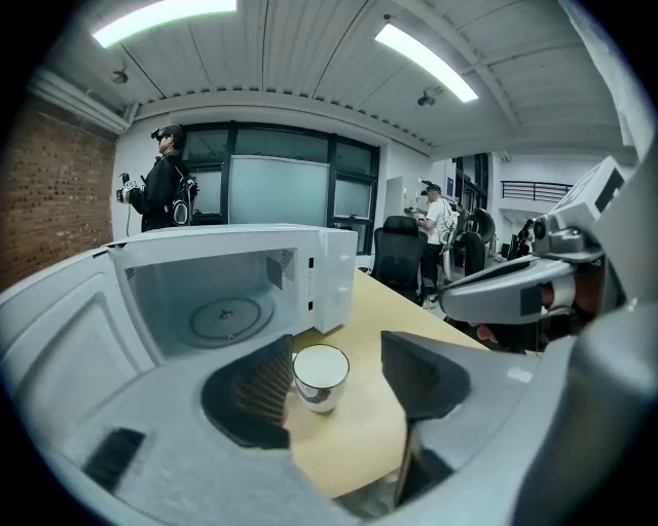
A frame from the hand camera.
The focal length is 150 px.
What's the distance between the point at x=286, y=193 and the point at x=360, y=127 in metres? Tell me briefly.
~1.70 metres
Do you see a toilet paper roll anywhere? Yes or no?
no
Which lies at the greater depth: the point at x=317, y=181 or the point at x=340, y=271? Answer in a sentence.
The point at x=317, y=181 is more distant.
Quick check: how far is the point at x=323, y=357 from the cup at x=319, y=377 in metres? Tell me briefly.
Somewhere around 0.04 metres.
